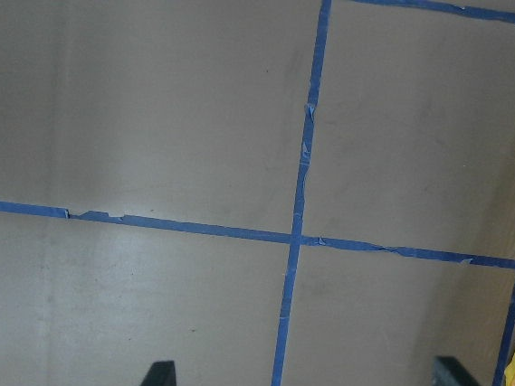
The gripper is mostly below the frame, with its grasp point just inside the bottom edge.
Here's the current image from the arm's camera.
**left or right of the gripper, the tape at (x=496, y=17)? Answer in a sentence.**
Relative to the end effector, the tape at (x=496, y=17) falls on the right.

**What's the distance from my viewpoint to the tape at (x=496, y=17)? Answer in a sentence.**
Relative to the camera, the tape at (x=496, y=17) sits at a depth of 16 inches.

**Would you say the end effector should go up or down, in its camera view, to point directly at the tape at (x=496, y=17)? Answer in a sentence.**
In the wrist camera frame, the gripper points at the tape at (x=496, y=17) by going up.

